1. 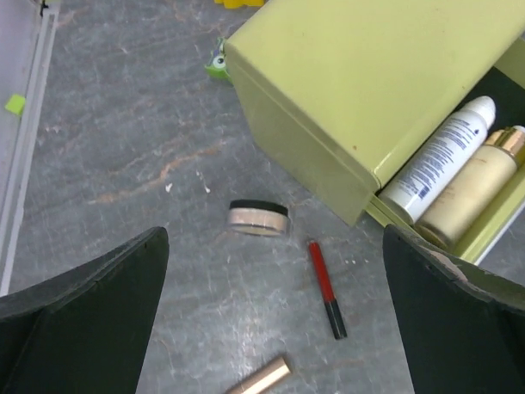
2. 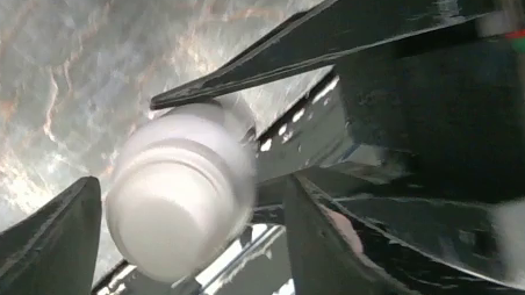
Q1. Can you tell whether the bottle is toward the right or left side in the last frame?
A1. left

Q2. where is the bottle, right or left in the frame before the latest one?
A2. right

